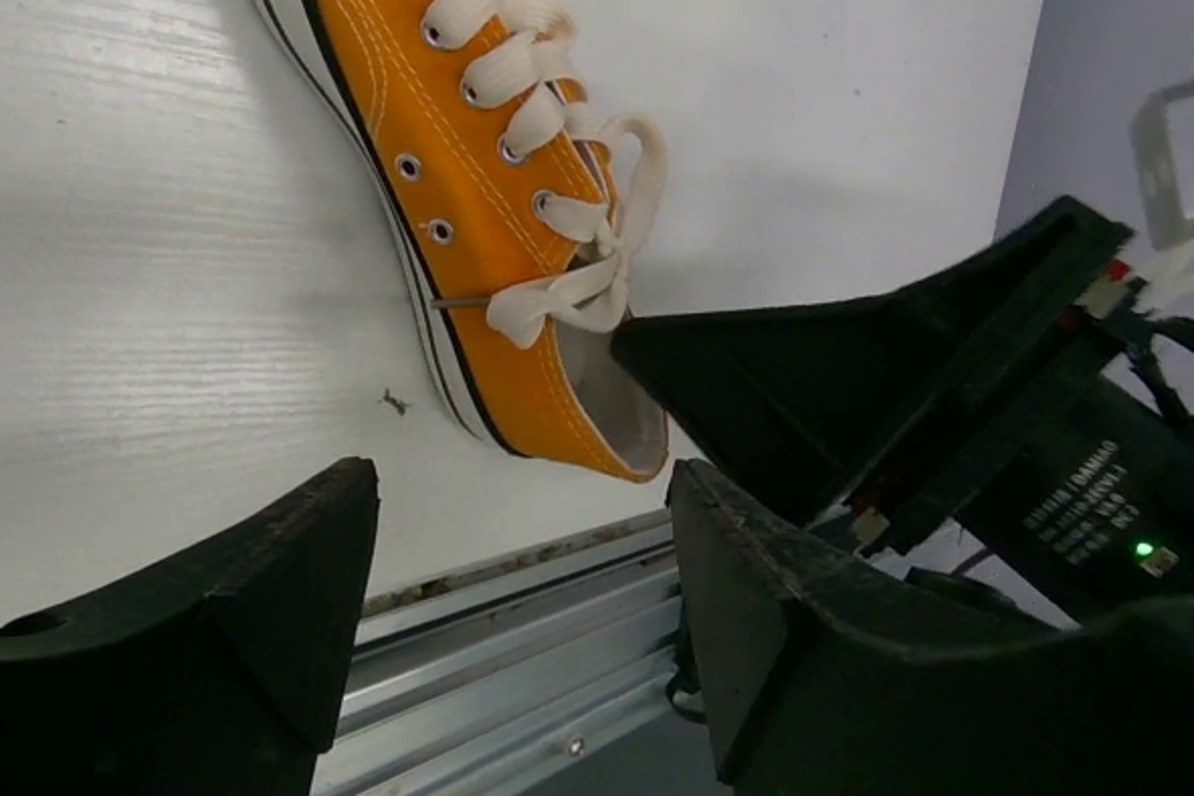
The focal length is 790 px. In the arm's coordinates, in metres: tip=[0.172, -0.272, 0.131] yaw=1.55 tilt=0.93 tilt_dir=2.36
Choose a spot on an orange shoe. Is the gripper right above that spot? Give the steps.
Orange shoe: pixel (411, 5)
Spot straight below the gripper: (253, 364)
Offset right in the image ≈ 0.029 m
Offset up in the image ≈ 0.096 m
Image right, in the arm's axes = (cos(yaw), sin(yaw)) = (cos(1.55), sin(1.55)) = (0.021, 1.000)
Image up, in the arm's axes = (-sin(yaw), cos(yaw)) = (-1.000, 0.021)
Move = offset right × image right + offset up × image up = 0.029 × (0.021, 1.000) + 0.096 × (-1.000, 0.021) = (-0.095, 0.031) m
Target = tip + move = (0.172, -0.272) + (-0.095, 0.031) = (0.077, -0.241) m
Length of the move = √((-0.095)² + 0.031²) = 0.100 m
Lined up (within 0.02 m)? 0.100 ≥ 0.02, so no
